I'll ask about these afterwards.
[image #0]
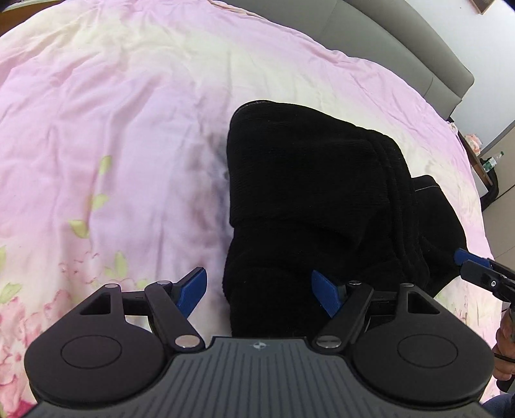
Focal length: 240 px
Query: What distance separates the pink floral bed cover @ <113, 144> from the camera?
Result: Approximately 187 mm.
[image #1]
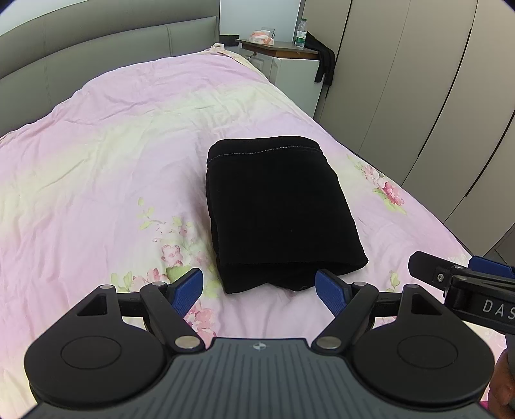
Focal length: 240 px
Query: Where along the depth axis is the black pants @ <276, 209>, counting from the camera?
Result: Approximately 386 mm.
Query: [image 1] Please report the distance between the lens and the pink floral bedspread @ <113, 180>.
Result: Approximately 471 mm.
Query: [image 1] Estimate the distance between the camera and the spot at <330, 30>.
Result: Approximately 1385 mm.
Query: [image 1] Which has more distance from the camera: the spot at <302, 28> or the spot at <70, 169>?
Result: The spot at <302, 28>.
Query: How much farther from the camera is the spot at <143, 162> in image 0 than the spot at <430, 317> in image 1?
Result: 135 mm.
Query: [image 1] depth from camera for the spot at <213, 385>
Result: Approximately 45 mm.
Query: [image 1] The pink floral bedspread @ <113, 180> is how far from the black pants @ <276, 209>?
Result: Approximately 375 mm.
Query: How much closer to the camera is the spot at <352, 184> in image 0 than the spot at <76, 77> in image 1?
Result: 558 mm.
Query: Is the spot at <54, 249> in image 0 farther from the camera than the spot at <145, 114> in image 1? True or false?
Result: False.
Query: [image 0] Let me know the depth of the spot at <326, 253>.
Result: Approximately 148 mm.
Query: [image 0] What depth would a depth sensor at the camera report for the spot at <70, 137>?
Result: Approximately 165 mm.
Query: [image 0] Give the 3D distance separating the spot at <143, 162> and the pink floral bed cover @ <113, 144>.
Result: Approximately 37 mm.
